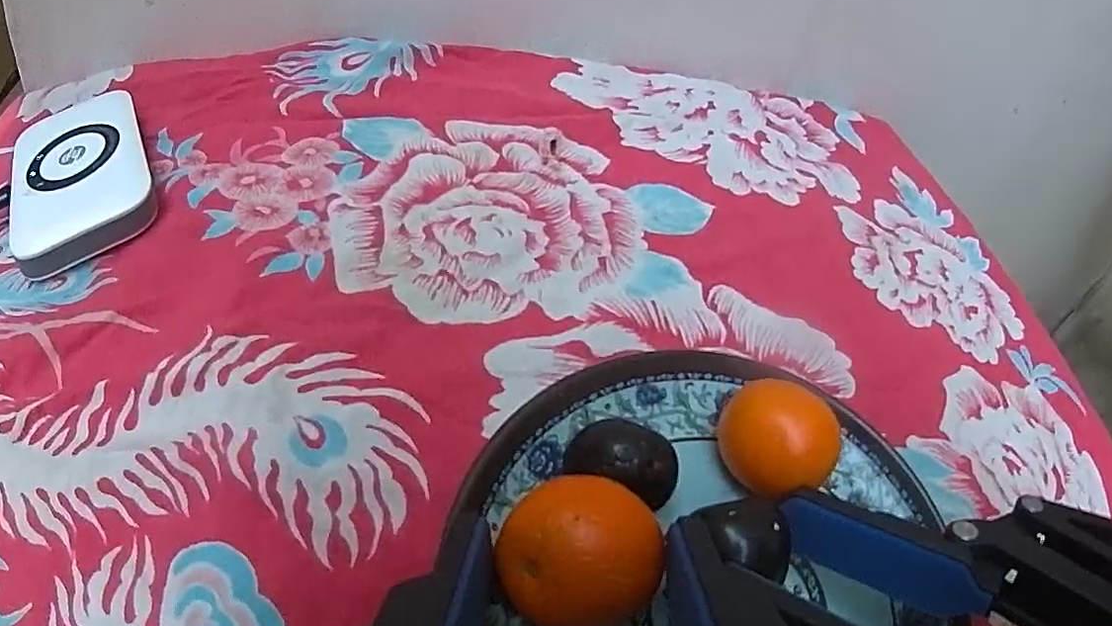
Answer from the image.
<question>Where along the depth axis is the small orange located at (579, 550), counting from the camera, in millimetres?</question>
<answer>Roughly 111 mm</answer>
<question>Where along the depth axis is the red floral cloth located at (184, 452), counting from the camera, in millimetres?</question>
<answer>Roughly 131 mm</answer>
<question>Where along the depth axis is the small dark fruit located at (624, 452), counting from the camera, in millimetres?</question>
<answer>Roughly 138 mm</answer>
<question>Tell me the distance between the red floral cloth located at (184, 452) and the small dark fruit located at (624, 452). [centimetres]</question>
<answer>Roughly 11.1 cm</answer>
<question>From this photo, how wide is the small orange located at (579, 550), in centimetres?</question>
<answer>Roughly 3.4 cm</answer>
